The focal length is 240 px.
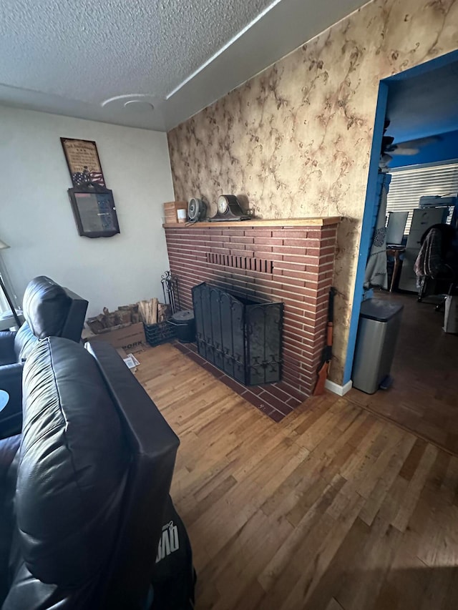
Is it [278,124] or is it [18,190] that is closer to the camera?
[278,124]

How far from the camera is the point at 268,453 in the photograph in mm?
1562

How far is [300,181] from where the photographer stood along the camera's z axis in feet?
6.10

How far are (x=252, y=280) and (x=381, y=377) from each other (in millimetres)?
1365

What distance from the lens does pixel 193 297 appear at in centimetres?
265

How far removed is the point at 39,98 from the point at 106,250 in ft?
4.61

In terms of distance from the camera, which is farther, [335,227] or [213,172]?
[213,172]

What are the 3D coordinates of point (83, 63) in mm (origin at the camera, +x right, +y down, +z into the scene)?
(-994, -1651, 1658)

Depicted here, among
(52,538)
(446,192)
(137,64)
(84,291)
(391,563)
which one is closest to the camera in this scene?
(52,538)

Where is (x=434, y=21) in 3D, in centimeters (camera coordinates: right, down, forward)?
(98, -135, 116)

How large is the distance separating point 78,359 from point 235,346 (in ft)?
4.76

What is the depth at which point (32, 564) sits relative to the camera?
553 millimetres

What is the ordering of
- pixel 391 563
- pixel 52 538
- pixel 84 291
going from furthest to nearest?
pixel 84 291 > pixel 391 563 > pixel 52 538

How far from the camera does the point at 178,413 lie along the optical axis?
1.92m

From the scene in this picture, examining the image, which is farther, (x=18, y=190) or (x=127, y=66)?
(x=18, y=190)

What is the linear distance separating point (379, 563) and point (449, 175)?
16.5 ft

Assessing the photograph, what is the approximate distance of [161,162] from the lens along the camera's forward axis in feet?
10.2

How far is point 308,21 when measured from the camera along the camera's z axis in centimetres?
141

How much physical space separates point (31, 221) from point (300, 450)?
124 inches

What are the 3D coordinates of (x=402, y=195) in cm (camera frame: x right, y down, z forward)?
(316, -199, 442)

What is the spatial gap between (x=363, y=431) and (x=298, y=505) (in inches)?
27.7

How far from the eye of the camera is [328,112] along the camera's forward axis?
62.8 inches

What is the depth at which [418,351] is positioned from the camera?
2576 millimetres
